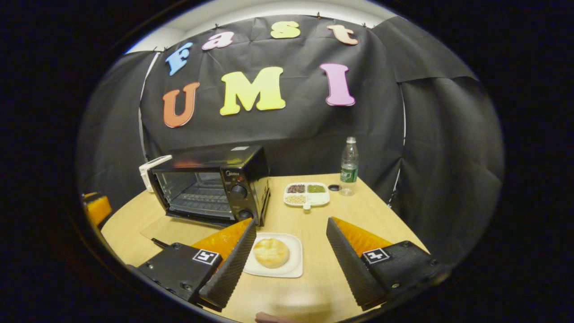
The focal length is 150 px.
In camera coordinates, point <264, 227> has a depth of 14 in.
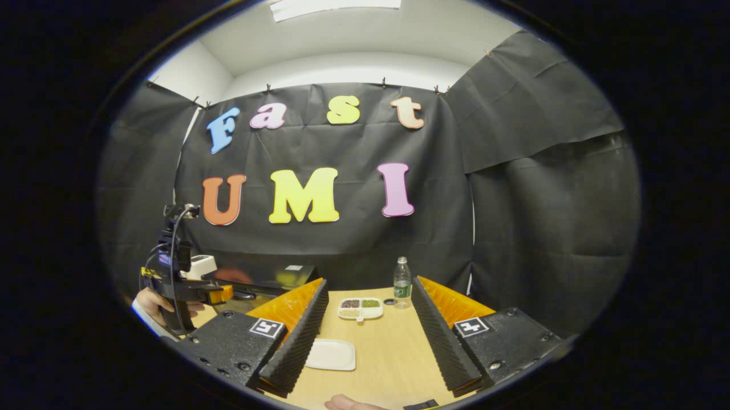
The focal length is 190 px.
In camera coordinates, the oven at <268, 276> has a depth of 18 in.
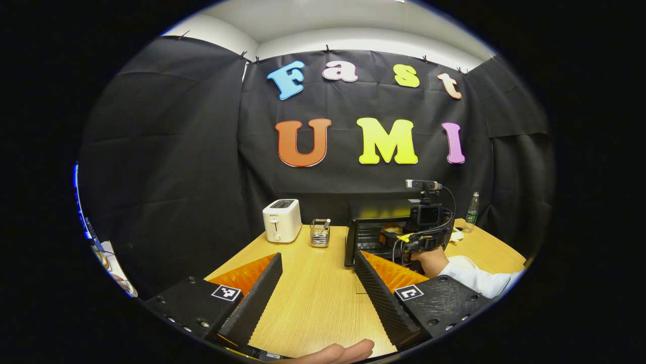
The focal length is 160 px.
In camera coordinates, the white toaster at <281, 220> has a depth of 23 in.
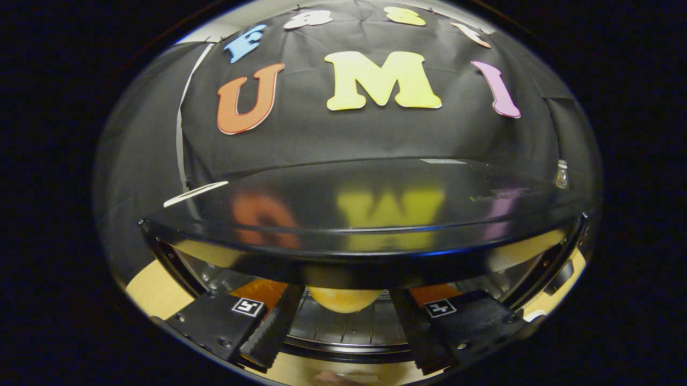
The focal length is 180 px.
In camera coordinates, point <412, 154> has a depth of 17 in.
